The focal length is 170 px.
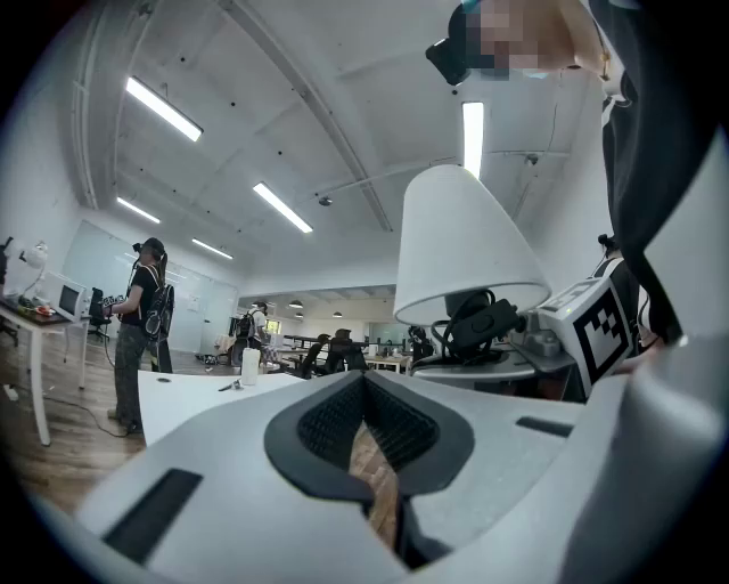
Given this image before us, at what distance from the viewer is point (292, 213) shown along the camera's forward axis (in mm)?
2339

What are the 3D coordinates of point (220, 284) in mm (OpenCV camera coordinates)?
(-4612, -199, 4602)

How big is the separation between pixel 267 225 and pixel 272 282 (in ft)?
5.35

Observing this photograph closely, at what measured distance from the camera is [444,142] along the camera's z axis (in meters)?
1.69

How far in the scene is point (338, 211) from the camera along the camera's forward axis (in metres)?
3.25

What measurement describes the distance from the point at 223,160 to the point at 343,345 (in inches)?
148.18

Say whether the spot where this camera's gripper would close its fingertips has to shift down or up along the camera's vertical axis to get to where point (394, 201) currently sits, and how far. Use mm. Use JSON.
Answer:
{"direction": "up", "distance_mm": 1631}

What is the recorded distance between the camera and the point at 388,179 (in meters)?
2.38

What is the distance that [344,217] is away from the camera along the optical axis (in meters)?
3.39

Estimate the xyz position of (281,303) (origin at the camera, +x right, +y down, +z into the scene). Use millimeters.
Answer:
(-2959, 478, 5866)

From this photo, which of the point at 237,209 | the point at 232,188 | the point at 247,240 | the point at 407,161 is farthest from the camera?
the point at 247,240

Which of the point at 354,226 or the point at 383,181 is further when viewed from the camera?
the point at 354,226

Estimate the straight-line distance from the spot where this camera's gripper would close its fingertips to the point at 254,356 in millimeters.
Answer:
884

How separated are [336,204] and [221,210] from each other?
2.85 m

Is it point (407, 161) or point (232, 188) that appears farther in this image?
point (232, 188)

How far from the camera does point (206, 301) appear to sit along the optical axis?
165.06 inches

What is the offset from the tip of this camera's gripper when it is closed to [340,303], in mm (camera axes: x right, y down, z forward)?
(-776, 373, 5381)

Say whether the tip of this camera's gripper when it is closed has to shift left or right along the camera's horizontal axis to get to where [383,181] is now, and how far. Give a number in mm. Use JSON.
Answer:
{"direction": "right", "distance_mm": 297}

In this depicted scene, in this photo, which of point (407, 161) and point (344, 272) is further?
point (344, 272)

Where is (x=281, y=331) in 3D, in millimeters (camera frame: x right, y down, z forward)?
(-2985, 1482, 5845)

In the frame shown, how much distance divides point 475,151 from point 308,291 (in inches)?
155.30

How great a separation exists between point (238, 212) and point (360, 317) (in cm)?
429.4

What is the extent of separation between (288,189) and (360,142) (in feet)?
5.42

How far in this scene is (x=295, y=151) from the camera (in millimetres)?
2045

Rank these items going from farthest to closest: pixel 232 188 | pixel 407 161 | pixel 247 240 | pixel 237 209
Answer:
1. pixel 247 240
2. pixel 237 209
3. pixel 232 188
4. pixel 407 161

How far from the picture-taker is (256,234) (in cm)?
411.8

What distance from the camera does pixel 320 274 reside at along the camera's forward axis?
3.97 meters
